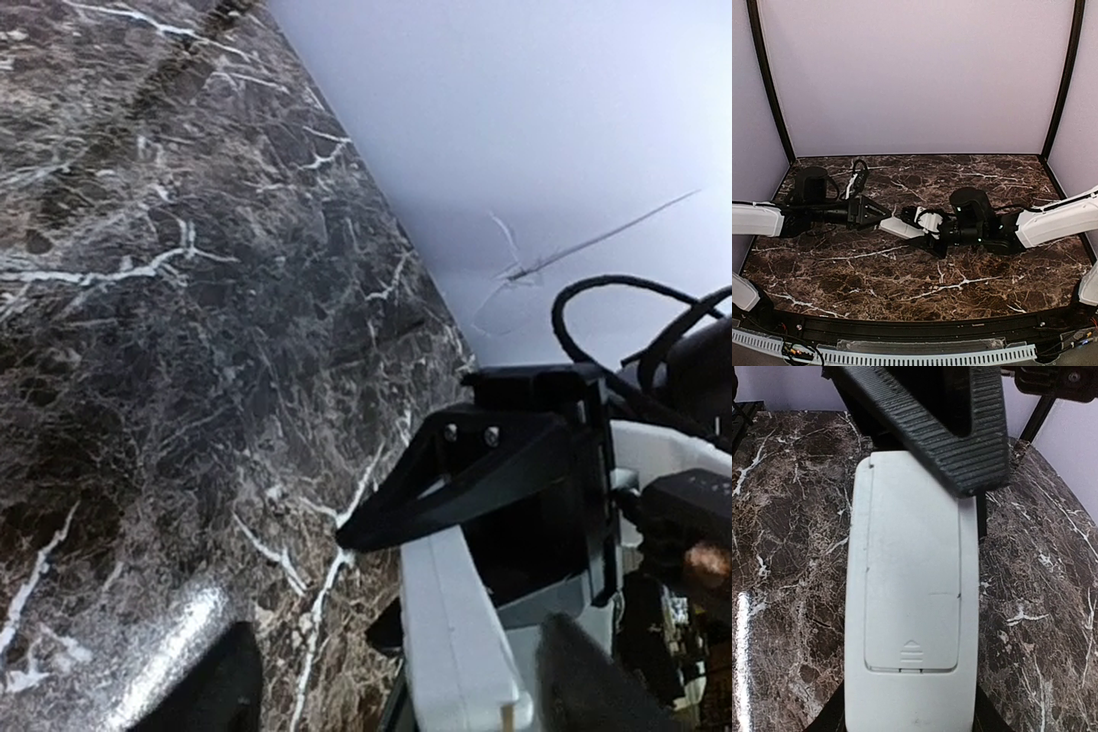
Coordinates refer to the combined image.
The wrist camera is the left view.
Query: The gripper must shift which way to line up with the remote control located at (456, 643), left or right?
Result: Right.
